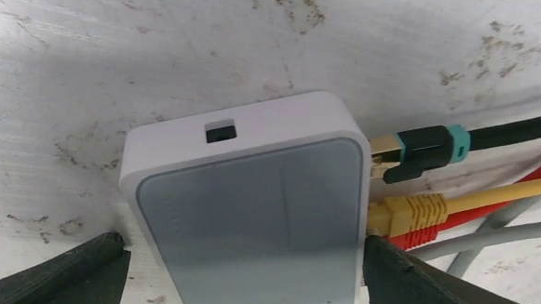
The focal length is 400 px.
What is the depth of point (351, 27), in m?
0.11
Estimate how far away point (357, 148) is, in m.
0.11
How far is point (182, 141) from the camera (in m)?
0.11
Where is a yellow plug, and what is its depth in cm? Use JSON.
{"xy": [404, 214], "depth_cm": 14.7}
